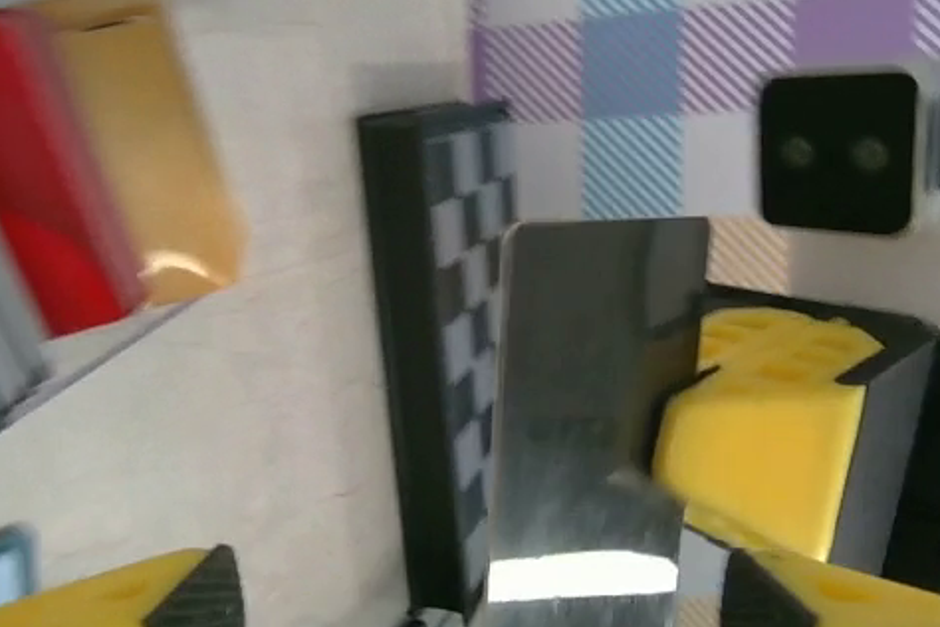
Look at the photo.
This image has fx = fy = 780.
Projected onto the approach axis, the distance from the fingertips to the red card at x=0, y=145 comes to 0.127 m.
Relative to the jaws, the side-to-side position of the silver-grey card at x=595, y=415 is 0.020 m right.
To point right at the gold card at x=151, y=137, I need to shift 0.095 m left and 0.014 m up.
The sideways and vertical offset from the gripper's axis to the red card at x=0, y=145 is 0.122 m left and 0.020 m up.
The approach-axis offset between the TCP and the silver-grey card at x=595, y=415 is 0.040 m.
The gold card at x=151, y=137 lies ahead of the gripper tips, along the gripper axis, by 0.158 m.
